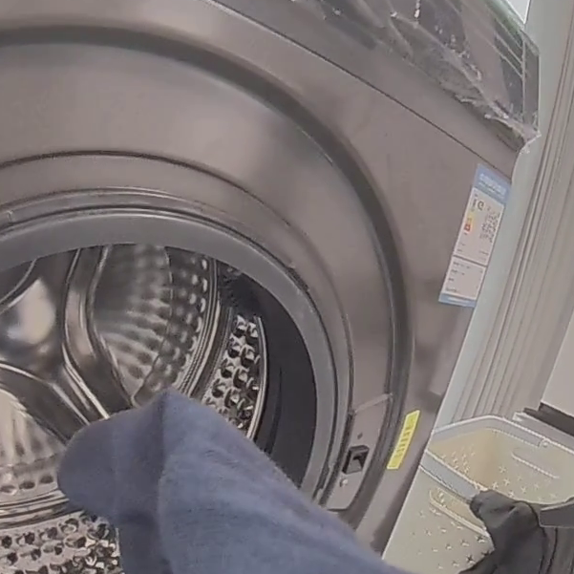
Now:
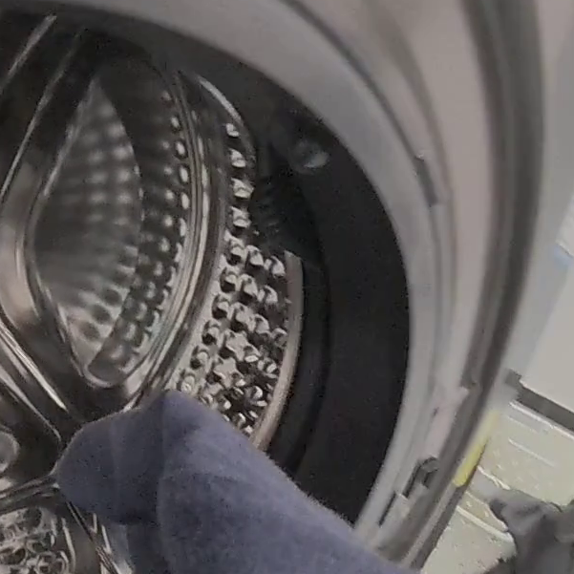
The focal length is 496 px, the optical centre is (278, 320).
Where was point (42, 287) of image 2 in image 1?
[99, 337]
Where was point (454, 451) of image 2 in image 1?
[386, 441]
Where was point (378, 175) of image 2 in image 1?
[265, 285]
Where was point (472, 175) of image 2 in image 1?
[345, 267]
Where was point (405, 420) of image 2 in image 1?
[323, 417]
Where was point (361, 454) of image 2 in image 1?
[303, 440]
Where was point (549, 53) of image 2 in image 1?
[394, 184]
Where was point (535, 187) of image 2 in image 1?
[403, 264]
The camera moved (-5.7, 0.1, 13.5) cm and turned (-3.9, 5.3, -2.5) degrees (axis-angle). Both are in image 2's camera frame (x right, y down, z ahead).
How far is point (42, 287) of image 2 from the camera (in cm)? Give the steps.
Same point in image 1: (99, 337)
Lens distortion: too large to triangulate
Depth ≈ 37.6 cm
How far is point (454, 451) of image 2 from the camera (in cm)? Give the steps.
Same point in image 1: (386, 441)
Lens distortion: too large to triangulate
Depth ≈ 27.3 cm
